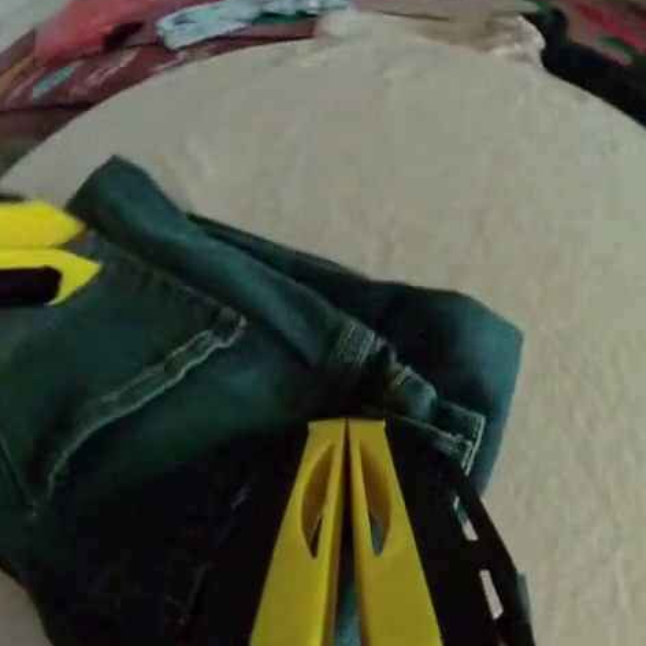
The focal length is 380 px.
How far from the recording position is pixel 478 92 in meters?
0.351

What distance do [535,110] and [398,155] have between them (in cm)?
17.5

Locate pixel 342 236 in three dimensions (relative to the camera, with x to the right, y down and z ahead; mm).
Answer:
(13, -58, 258)

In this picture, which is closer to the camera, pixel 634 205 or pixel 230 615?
pixel 230 615

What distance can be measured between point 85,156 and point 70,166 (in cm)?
2.0

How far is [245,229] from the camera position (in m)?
0.273

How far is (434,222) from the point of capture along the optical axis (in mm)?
258

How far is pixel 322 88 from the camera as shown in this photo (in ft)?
1.223

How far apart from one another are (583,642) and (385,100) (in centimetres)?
43.9

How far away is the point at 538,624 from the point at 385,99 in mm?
425

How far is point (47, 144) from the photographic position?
430 mm

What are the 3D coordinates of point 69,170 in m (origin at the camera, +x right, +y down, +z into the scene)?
(-0.279, -0.187, 0.375)

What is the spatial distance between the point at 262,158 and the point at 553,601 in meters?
0.365

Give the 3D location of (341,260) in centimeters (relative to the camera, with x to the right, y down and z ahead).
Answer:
(1.1, -4.0, 24.7)

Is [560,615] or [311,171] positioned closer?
[560,615]

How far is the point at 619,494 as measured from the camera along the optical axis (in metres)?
0.151

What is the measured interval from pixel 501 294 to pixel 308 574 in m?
0.207

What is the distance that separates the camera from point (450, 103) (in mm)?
340

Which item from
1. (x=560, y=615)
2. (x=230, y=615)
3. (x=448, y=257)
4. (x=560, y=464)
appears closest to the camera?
(x=230, y=615)

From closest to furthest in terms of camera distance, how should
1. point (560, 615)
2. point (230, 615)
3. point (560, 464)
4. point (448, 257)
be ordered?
point (230, 615), point (560, 615), point (560, 464), point (448, 257)

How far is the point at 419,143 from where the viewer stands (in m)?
0.307

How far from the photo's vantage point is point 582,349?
0.198 m

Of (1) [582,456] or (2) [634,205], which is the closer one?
(1) [582,456]
